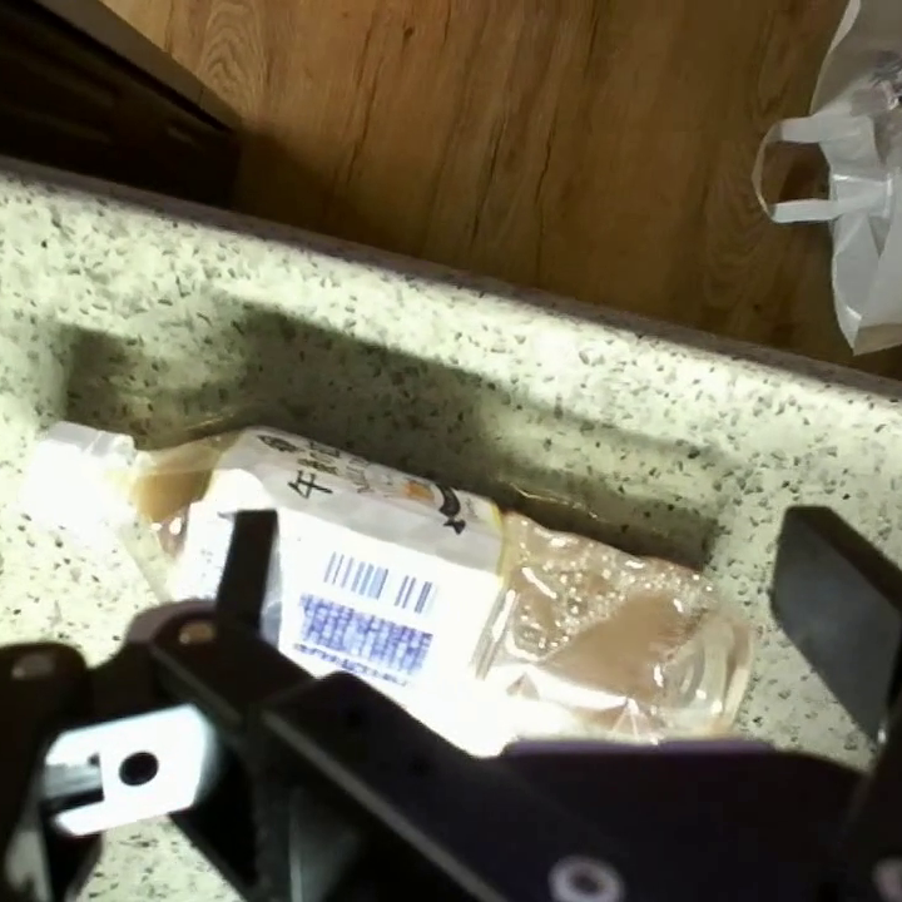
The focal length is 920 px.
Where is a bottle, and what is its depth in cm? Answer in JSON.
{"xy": [533, 634], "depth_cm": 28.6}
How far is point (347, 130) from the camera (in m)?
1.094
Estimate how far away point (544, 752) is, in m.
0.097
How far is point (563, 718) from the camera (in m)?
0.301
